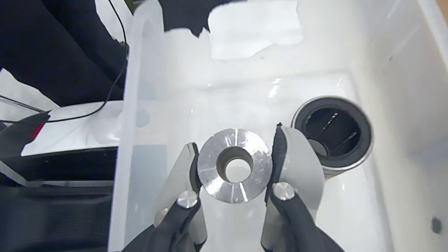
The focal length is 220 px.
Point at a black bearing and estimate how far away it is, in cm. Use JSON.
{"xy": [335, 137], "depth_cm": 16.3}
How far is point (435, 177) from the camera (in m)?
0.127
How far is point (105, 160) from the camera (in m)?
0.528
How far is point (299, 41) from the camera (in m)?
0.181
